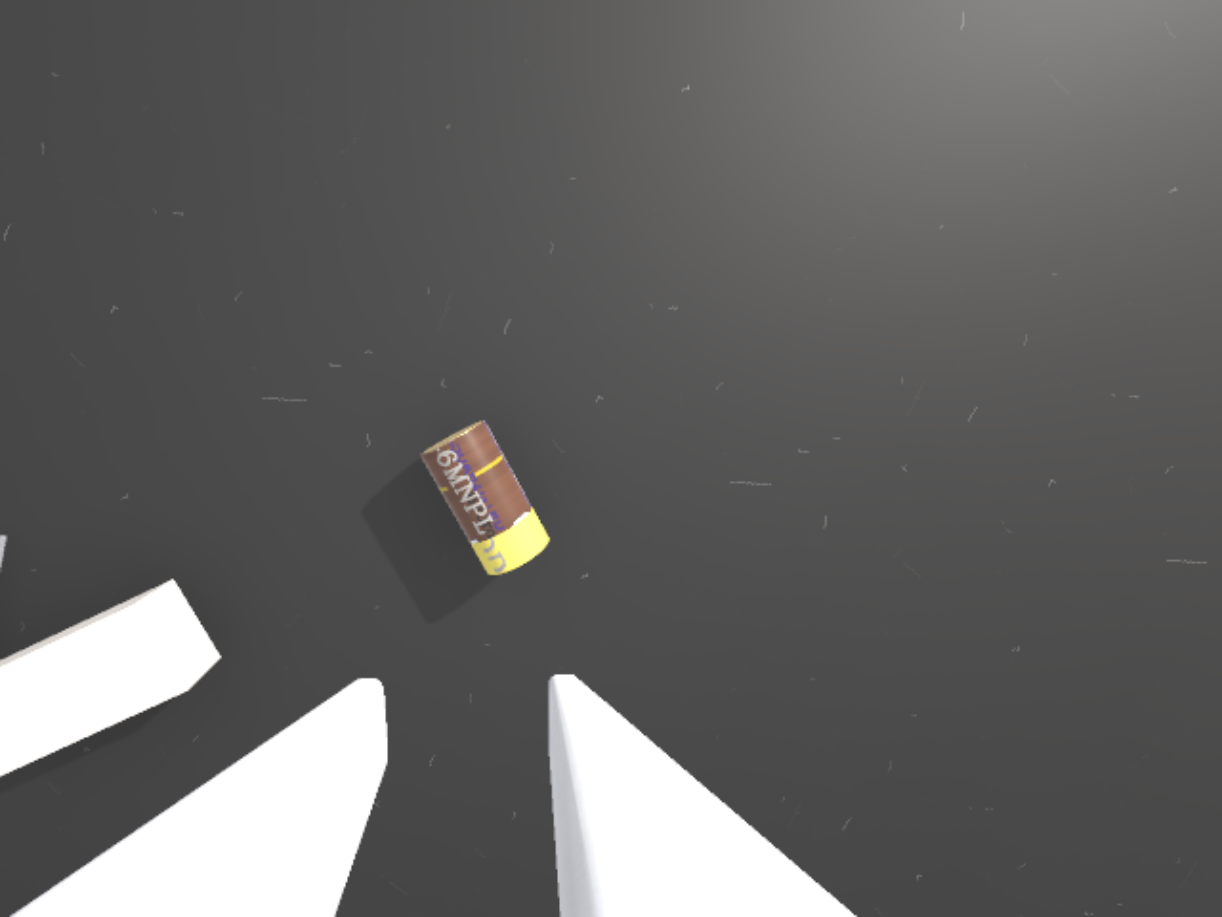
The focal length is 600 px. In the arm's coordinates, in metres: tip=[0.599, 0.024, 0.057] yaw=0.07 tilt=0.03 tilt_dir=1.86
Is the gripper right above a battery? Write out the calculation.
Battery: at (485, 499)
Going straight down, the gripper lands at: (498, 526)
Error right in the picture ≈ -0.004 m
Error up in the picture ≈ 0.010 m
Picture right, in the arm's axes = (cos(yaw), sin(yaw)) = (cos(0.07), sin(0.07)) = (0.998, 0.070)
Picture up, in the arm's axes = (-sin(yaw), cos(yaw)) = (-0.070, 0.998)
Move = error right × picture right + error up × picture up = -0.004 × (0.998, 0.070) + 0.010 × (-0.070, 0.998) = (-0.005, 0.010) m
Target = tip + move = (0.599, 0.024) + (-0.005, 0.010) = (0.594, 0.034) m
Length of the move = √((-0.005)² + 0.010²) = 0.011 m
Lined up (within 0.02 m)? 0.011 < 0.02, so yes
